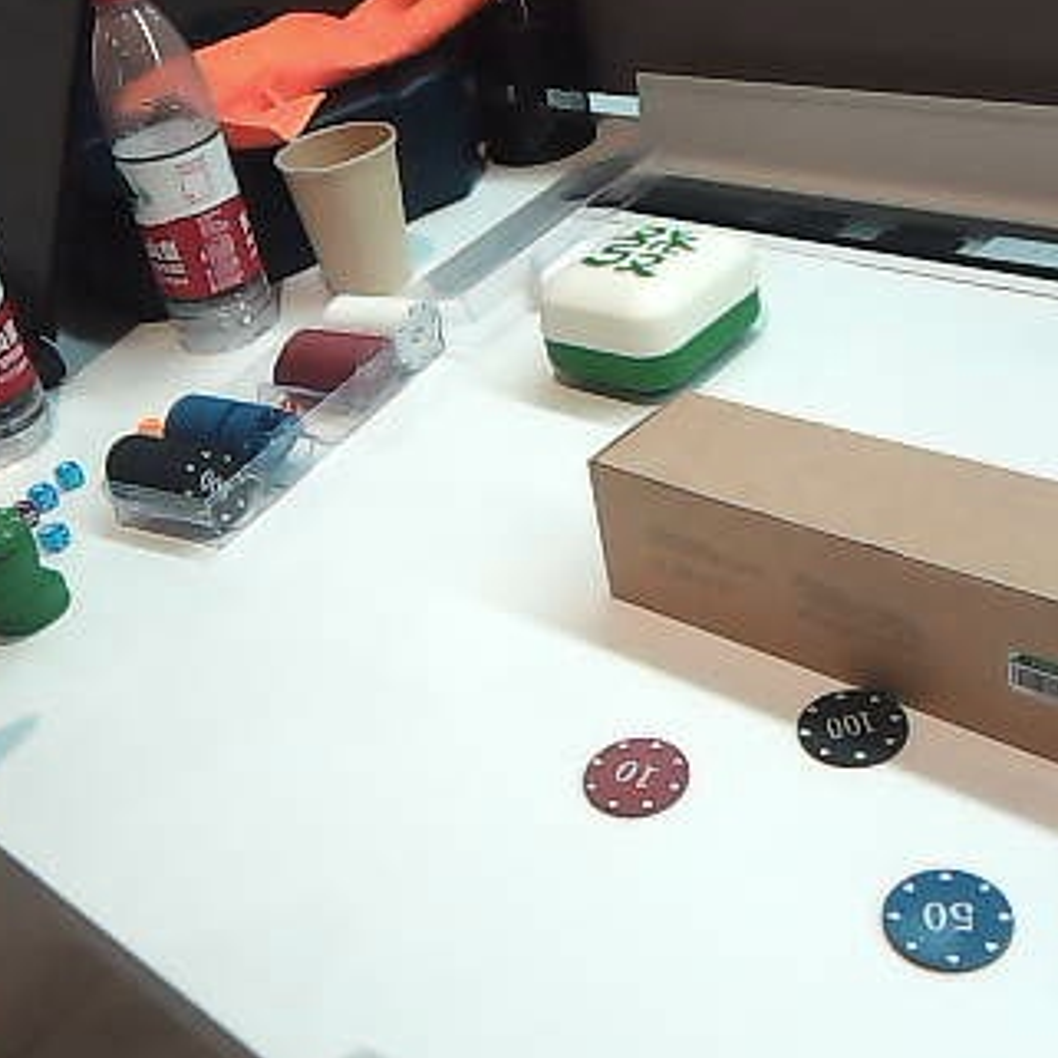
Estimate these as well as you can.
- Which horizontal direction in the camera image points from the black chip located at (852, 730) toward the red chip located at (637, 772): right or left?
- left
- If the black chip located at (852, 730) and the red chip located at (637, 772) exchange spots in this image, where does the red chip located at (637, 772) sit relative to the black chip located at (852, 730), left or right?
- right
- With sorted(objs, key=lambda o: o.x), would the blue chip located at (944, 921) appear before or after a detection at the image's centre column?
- after
